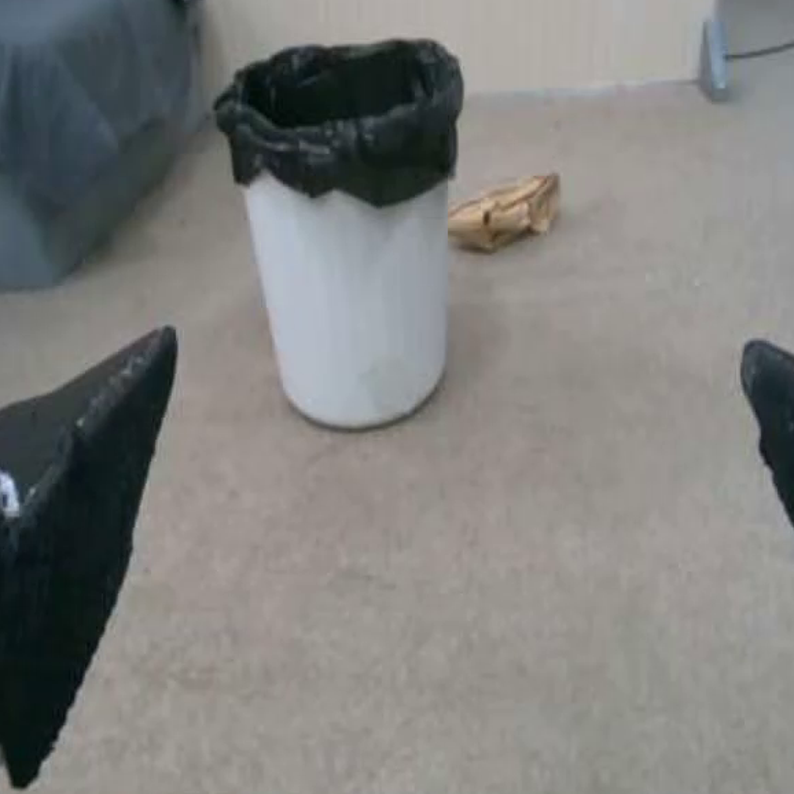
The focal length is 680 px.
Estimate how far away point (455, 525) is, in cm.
61.4
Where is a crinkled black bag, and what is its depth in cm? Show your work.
Position in the image: (338, 140)
Edges: (219, 123), (455, 123)
Size in the image = 455 - 219 = 236 px
Physical size ≈ 22.2 cm
Depth = focal length * physical size / size in the image = 680 * 22.2 / 236 = 64.0 cm
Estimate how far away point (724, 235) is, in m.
0.980
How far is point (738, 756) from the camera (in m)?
0.441
